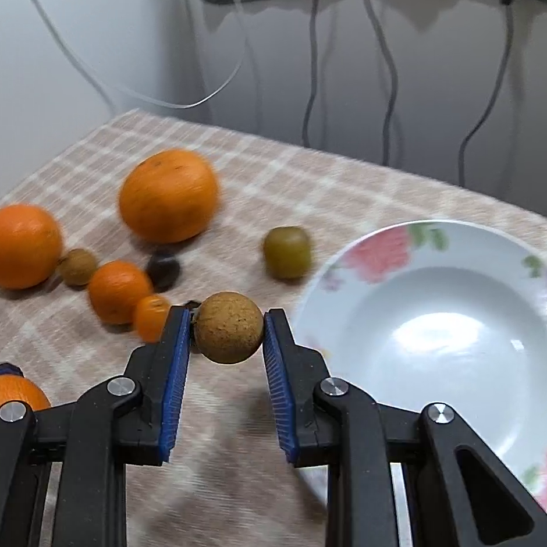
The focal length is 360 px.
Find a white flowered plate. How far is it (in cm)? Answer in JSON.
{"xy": [453, 338], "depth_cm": 15.7}
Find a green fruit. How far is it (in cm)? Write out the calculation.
Pixel: (287, 252)
Edge pixels: (286, 225), (289, 283)
Apparent span = √((289 - 286)² + (283 - 225)²) = 58 px
Physical span ≈ 3.5 cm
Depth = focal length × physical span / apparent span = 360 × 3.5 / 58 = 21.7 cm
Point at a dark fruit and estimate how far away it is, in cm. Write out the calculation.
Pixel: (162, 268)
Edge pixels: (155, 252), (172, 286)
Apparent span = √((172 - 155)² + (286 - 252)²) = 38 px
Physical span ≈ 2.5 cm
Depth = focal length × physical span / apparent span = 360 × 2.5 / 38 = 23.7 cm
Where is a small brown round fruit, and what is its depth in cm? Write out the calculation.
Pixel: (227, 335)
Edge pixels: (228, 291), (228, 364)
Apparent span = 364 - 291 = 73 px
Physical span ≈ 2.4 cm
Depth = focal length × physical span / apparent span = 360 × 2.4 / 73 = 11.8 cm
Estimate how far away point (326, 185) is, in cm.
28.1
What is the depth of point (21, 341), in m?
0.208
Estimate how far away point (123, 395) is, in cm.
7.3
